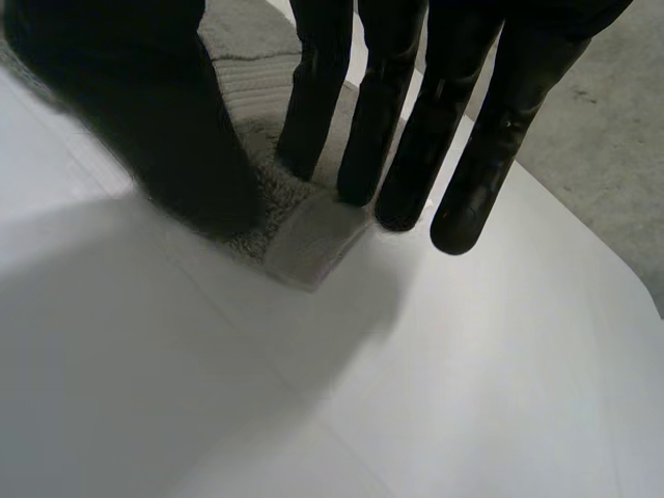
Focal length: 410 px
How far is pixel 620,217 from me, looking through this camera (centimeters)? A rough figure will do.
53
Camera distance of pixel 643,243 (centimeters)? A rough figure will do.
53
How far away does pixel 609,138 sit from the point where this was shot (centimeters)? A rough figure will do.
50
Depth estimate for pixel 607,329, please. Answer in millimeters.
337
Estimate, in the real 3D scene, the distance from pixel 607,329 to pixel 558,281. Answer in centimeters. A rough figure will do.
5
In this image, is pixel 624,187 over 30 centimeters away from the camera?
yep
